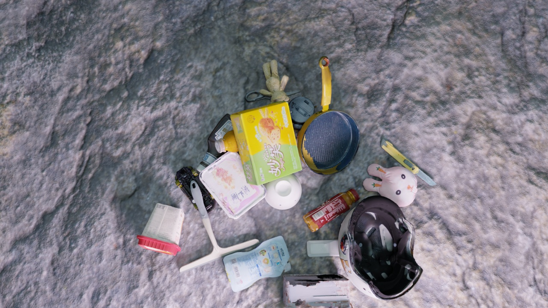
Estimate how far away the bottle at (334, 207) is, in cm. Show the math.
Opposite edges: (307, 225), (357, 192)
Physical size ≈ 17.7 cm
Apparent size = √((357 − 307)² + (225 − 192)²) = 60 px
Focal length ≈ 390 px
Depth = focal length × physical size ÷ apparent size = 390 × 17.7 ÷ 60 = 115.0 cm
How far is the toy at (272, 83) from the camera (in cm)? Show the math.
Opposite edges: (274, 59), (274, 102)
Physical size ≈ 13.2 cm
Apparent size = 102 − 59 = 43 px
Depth = focal length × physical size ÷ apparent size = 390 × 13.2 ÷ 43 = 119.7 cm
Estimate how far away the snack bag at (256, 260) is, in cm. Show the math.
Opposite edges: (226, 275), (288, 252)
Physical size ≈ 19.1 cm
Apparent size = √((288 − 226)² + (275 − 252)²) = 66 px
Depth = focal length × physical size ÷ apparent size = 390 × 19.1 ÷ 66 = 112.9 cm
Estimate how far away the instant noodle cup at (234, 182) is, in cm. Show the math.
Opposite edges: (214, 161), (251, 208)
Physical size ≈ 17.6 cm
Apparent size = √((251 − 214)² + (208 − 161)²) = 60 px
Depth = focal length × physical size ÷ apparent size = 390 × 17.6 ÷ 60 = 114.4 cm
